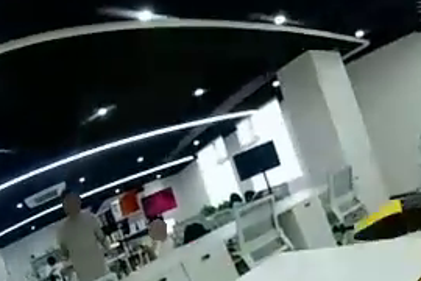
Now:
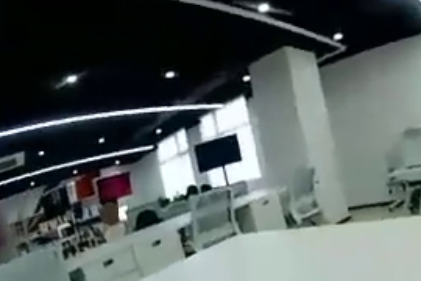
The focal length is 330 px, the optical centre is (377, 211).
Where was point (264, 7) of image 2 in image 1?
[280, 18]
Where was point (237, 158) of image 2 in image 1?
[276, 163]
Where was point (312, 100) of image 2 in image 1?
[342, 98]
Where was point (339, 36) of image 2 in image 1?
[360, 33]
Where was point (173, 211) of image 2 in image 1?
[219, 220]
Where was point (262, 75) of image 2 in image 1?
[291, 79]
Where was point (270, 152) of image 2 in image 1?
[307, 152]
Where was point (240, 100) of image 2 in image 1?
[274, 104]
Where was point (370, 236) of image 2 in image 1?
[385, 259]
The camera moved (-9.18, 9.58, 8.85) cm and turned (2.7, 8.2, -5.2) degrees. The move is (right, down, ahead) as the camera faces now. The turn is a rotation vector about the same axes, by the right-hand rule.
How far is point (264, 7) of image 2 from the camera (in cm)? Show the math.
Same point in image 1: (280, 18)
Lens distortion: too large to triangulate
Depth ≈ 295.0 cm
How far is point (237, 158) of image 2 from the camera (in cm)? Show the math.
Same point in image 1: (276, 163)
Lens distortion: too large to triangulate
Depth ≈ 357.2 cm
